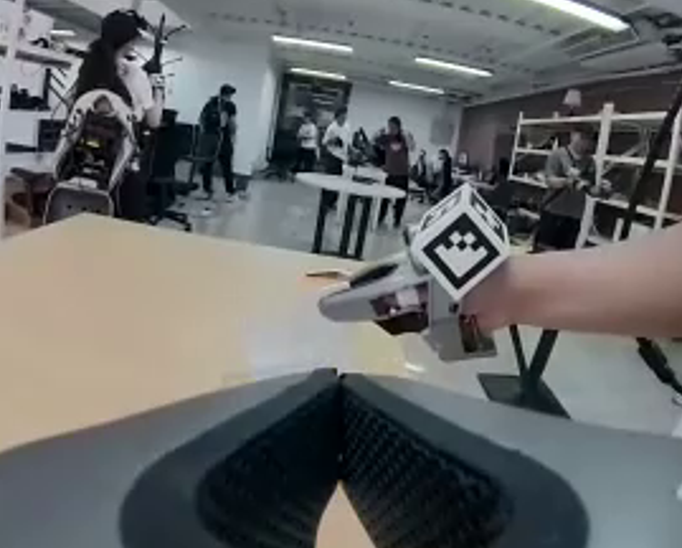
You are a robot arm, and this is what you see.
Point (465, 254) sits 32.6 centimetres from the camera.
For point (396, 265) versus point (356, 270), the deeper object is point (356, 270).
Of point (46, 287) and point (72, 397), the one nearer the lens is point (72, 397).
Point (371, 19) lies at a distance from point (465, 254) of about 490.6 centimetres.
